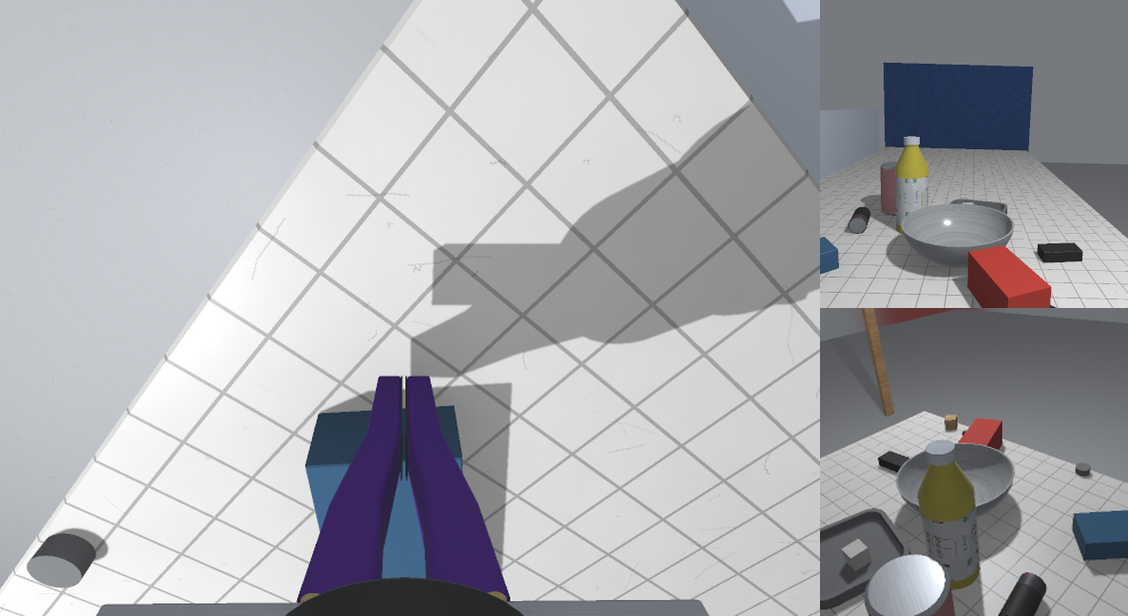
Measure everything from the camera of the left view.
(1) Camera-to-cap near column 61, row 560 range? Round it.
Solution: 21 cm.
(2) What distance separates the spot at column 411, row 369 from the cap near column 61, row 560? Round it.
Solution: 20 cm.
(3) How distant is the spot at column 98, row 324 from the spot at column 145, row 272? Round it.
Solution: 17 cm.
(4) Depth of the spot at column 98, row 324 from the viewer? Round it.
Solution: 91 cm.
